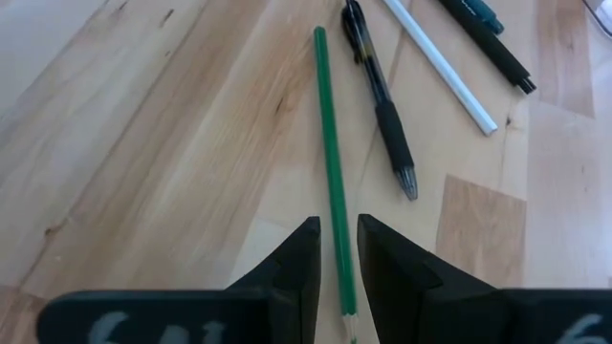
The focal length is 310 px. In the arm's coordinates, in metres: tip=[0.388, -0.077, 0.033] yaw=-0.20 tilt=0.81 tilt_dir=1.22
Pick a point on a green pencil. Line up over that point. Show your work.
Green pencil: pixel (326, 98)
Going straight down, the gripper lands at: (318, 252)
Gap right in the image: about 0.004 m
Gap up in the image: about 0.083 m
Image right, in the arm's axes = (cos(yaw), sin(yaw)) = (cos(-0.20), sin(-0.20)) = (0.980, -0.199)
Image up, in the arm's axes = (-sin(yaw), cos(yaw)) = (0.199, 0.980)
Move = gap right * image right + gap up * image up = 0.004 * (0.980, -0.199) + 0.083 * (0.199, 0.980) = (0.020, 0.081) m
New position = tip + move = (0.388, -0.077) + (0.020, 0.081) = (0.408, 0.004) m
Length of the move = sqrt(0.020^2 + 0.081^2) = 0.083 m
Lined up before the move (within 0.02 m)? 0.083 >= 0.02, so no
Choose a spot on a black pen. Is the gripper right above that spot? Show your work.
Black pen: pixel (354, 19)
Going straight down, the gripper lands at: (318, 252)
Gap right in the image: about 0.022 m
Gap up in the image: about 0.145 m
Image right, in the arm's axes = (cos(yaw), sin(yaw)) = (cos(-0.20), sin(-0.20)) = (0.980, -0.199)
Image up, in the arm's axes = (-sin(yaw), cos(yaw)) = (0.199, 0.980)
Move = gap right * image right + gap up * image up = 0.022 * (0.980, -0.199) + 0.145 * (0.199, 0.980) = (0.050, 0.138) m
New position = tip + move = (0.388, -0.077) + (0.050, 0.138) = (0.438, 0.061) m
Length of the move = sqrt(0.050^2 + 0.138^2) = 0.147 m
Lined up (within 0.02 m)? 0.147 >= 0.02, so no
